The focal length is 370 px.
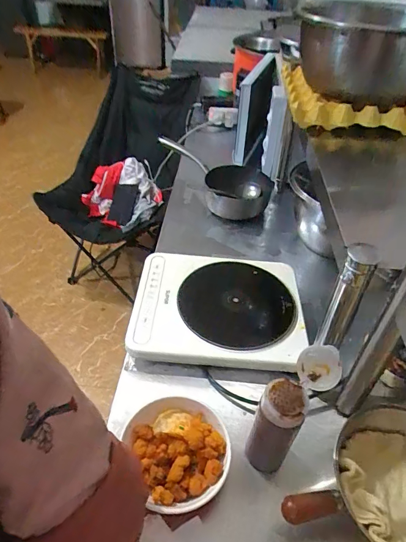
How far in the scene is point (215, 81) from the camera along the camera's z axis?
1.586 m

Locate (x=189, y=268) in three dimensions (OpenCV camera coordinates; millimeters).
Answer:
(-26, -6, 748)

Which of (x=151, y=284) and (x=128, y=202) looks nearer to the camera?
(x=151, y=284)

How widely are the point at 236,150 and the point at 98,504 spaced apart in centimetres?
114.5

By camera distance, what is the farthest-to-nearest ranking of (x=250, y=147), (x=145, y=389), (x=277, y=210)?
1. (x=250, y=147)
2. (x=277, y=210)
3. (x=145, y=389)

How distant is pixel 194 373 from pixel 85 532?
31.8cm

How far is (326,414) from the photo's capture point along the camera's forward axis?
564mm

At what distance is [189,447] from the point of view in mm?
483

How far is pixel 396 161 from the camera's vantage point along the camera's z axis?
72.8 centimetres

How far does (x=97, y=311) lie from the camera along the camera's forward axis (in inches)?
62.96

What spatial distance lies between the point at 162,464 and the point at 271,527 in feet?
0.565

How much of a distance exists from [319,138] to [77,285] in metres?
1.354

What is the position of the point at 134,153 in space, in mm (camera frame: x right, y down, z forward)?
(-323, -555, 1763)

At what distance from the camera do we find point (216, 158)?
132.5 cm

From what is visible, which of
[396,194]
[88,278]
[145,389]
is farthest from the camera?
[88,278]

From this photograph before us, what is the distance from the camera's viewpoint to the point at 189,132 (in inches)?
54.39

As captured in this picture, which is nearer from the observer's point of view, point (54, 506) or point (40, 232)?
point (54, 506)

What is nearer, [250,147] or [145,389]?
[145,389]

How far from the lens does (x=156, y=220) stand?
5.070 feet

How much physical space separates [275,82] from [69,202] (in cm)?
102.6

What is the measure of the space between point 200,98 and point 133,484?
147.1 centimetres

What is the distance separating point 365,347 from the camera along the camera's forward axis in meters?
0.501

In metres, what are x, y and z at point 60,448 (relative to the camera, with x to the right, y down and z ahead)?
(-0.113, 0.141, 0.295)
